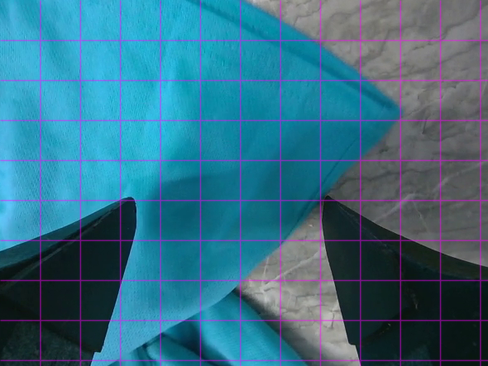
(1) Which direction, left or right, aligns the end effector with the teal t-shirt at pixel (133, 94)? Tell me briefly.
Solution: Confirmed: left.
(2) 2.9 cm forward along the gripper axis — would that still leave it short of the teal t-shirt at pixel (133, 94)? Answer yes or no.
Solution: Yes
